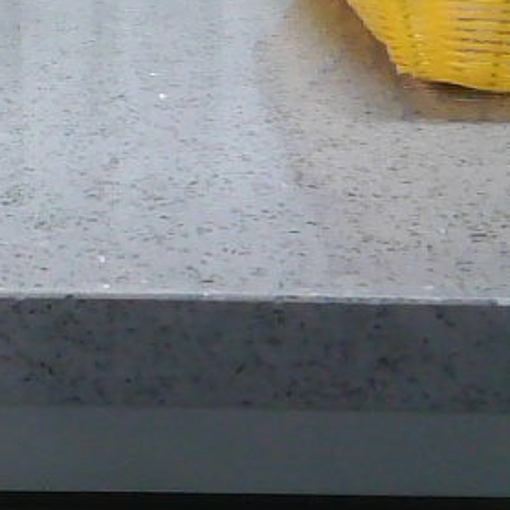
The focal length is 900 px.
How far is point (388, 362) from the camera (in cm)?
25.7
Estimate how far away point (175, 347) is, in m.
0.26
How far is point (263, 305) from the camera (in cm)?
25.1
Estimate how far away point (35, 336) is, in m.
0.26
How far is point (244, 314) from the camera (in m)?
0.25
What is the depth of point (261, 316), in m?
0.25
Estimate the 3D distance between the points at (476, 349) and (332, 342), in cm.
4.0
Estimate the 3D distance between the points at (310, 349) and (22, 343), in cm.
8.2
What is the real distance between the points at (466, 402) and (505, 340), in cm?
2.3
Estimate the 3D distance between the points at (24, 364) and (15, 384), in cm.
0.8
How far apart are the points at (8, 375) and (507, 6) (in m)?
0.23
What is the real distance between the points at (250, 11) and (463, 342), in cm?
63.7
